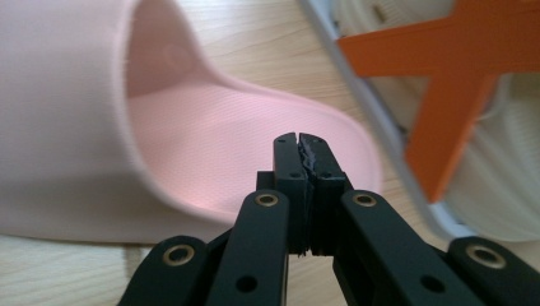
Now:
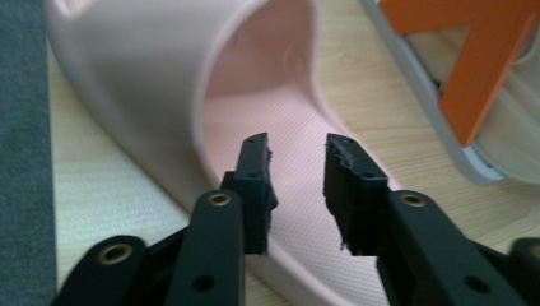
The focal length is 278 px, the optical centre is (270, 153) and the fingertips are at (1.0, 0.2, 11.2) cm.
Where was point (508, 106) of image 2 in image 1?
[474, 166]
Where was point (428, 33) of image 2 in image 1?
[389, 78]
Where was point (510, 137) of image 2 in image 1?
[477, 196]
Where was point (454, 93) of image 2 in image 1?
[419, 142]
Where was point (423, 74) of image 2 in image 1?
[386, 118]
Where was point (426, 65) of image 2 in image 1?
[389, 109]
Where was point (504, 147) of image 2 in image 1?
[474, 206]
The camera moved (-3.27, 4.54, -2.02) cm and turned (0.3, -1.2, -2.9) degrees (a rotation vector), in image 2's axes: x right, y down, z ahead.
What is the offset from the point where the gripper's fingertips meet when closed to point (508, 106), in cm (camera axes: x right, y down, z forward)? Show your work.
Match in image 1: (474, 166)
Lens distortion: small
With the camera's turn undone = (474, 166) rotated by (-0.3, 1.2, 2.9) degrees = (482, 178)
Parallax in y = 178 - 106 = 72 px
Pixels from centre = 178 - 153 = 25 px
Depth = (focal length * move down - pixels from centre * move ahead) / parallax = (278 * 4.54 - 25 * (-2.02)) / 72 = (1262.12 - (-50.5)) / 72 = 1312.62 / 72 = 18.2 cm
Right of the camera ≈ 15.8 cm
Down from the camera ≈ -3.1 cm
From the fingertips = (right, down, depth) - fingertips = (15.8, -3.1, 18.2) - (1.0, 0.2, 11.2) = (14.8, -3.3, 7.0) cm
Is that point where the fingertips would close? no
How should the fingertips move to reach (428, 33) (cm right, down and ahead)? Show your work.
Match in image 1: (389, 78)
Lens distortion: small
With the camera's turn undone = (389, 78) rotated by (-0.3, 1.2, 2.9) degrees = (399, 85)
Parallax in y = 85 - 33 = 52 px
Pixels from centre = 85 - 153 = -68 px
Depth = (focal length * move down - pixels from centre * move ahead) / parallax = (278 * 4.54 - (-68) * (-2.02)) / 52 = (1262.12 - 137.36) / 52 = 1124.76 / 52 = 21.6 cm
Right of the camera ≈ 12.5 cm
Down from the camera ≈ -9.4 cm
From the fingertips = (right, down, depth) - fingertips = (12.5, -9.4, 21.6) - (1.0, 0.2, 11.2) = (11.5, -9.6, 10.4) cm
Is that point where the fingertips would close? no
